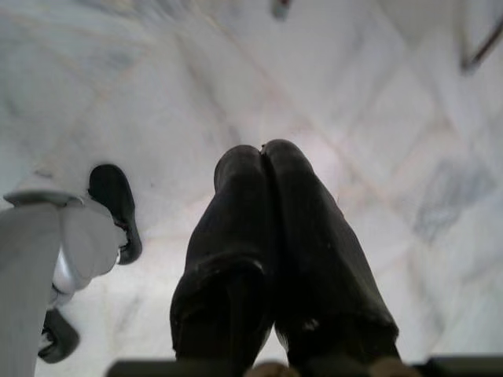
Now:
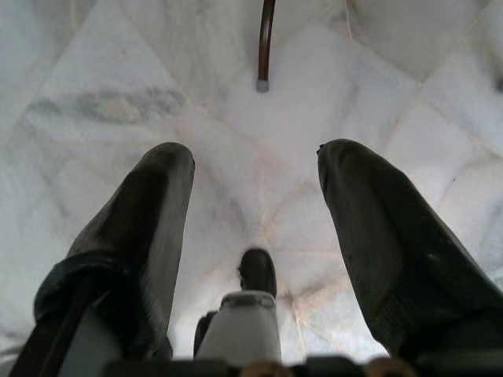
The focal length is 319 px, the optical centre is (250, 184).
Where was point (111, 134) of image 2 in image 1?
[84, 22]
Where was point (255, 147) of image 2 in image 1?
[258, 74]
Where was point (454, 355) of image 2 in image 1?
on the gripper
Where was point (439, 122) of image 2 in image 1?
[408, 86]
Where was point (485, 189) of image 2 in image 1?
[427, 147]
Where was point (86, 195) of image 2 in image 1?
[43, 93]
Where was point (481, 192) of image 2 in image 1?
[424, 148]
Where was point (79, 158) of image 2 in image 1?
[34, 42]
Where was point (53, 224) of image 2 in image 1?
out of view
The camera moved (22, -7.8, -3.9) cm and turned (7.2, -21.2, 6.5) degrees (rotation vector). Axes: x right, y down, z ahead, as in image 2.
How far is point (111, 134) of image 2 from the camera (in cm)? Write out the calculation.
Same point in image 1: (84, 22)
Lens distortion: small
Without the rotation = (84, 22) rotated by (-7.2, 21.2, -6.5) degrees = (207, 95)
Shift in x = 207 - 111 = 96 px
Pixels from centre = 207 - 250 = -43 px
Depth = (focal length * move right - pixels from centre * move ahead) / shift = (319 * 22 - (-43) * (-3.9)) / 96 = (7018 - 167.7) / 96 = 6850.3 / 96 = 71.4 cm
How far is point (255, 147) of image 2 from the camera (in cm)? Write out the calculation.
Same point in image 1: (258, 74)
Lens distortion: small
Without the rotation = (258, 74) rotated by (-7.2, 21.2, -6.5) degrees = (369, 104)
Shift in x = 369 - 255 = 114 px
Pixels from centre = 369 - 250 = 119 px
Depth = (focal length * move right - pixels from centre * move ahead) / shift = (319 * 22 - 119 * (-3.9)) / 114 = (7018 - (-464.1)) / 114 = 7482.1 / 114 = 65.6 cm
